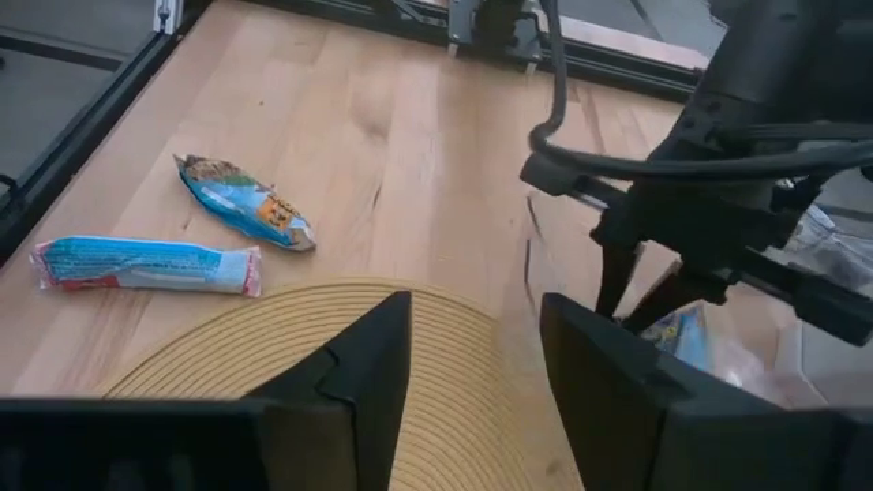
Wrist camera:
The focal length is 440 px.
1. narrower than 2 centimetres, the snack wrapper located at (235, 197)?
no
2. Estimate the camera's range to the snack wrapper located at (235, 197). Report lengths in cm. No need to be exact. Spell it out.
thirty-three centimetres
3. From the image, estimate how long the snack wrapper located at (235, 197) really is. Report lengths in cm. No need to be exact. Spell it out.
thirteen centimetres
